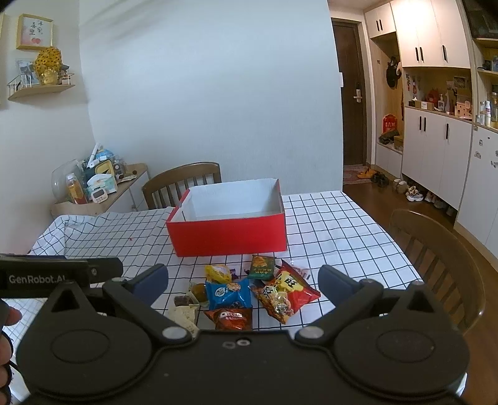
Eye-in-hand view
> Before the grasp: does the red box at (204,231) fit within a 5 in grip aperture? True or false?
False
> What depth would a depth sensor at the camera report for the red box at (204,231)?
20.7 in
